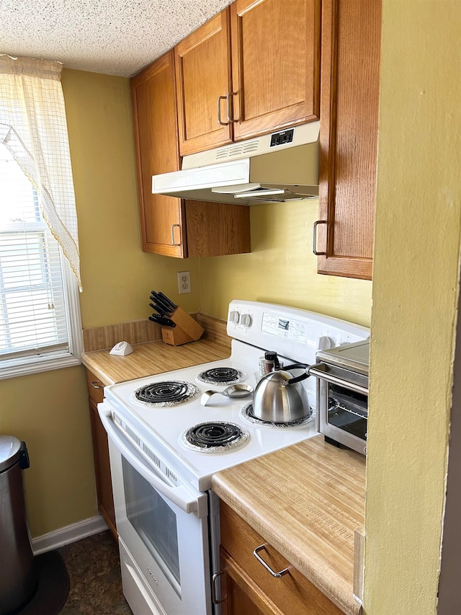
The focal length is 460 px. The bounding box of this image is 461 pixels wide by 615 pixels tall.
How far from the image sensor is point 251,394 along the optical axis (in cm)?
170

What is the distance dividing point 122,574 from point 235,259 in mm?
1486

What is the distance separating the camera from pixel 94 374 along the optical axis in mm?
2129

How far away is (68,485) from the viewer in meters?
2.33

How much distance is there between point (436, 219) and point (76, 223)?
73.6 inches

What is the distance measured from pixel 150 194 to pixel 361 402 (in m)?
1.52

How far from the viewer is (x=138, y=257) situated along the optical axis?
241cm

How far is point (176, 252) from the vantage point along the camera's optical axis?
2072mm

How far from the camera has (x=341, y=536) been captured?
941mm

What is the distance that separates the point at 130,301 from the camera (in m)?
2.42

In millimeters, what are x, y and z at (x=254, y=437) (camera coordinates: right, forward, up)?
(73, 1386, -395)

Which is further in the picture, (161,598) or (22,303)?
(22,303)

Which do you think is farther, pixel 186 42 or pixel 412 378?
pixel 186 42

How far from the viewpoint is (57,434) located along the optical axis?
7.47ft

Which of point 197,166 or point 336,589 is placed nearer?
point 336,589

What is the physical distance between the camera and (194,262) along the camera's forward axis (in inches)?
102

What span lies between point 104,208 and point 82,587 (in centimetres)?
177

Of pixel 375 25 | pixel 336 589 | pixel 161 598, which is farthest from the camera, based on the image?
pixel 161 598

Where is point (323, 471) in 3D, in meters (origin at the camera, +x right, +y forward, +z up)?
(0.24, 1.19, -0.43)

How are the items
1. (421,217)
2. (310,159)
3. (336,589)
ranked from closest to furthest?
(421,217), (336,589), (310,159)

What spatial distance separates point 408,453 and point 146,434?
3.41 ft

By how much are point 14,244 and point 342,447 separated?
1665 mm

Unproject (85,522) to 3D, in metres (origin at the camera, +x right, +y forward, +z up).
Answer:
(-0.76, 2.38, -1.12)
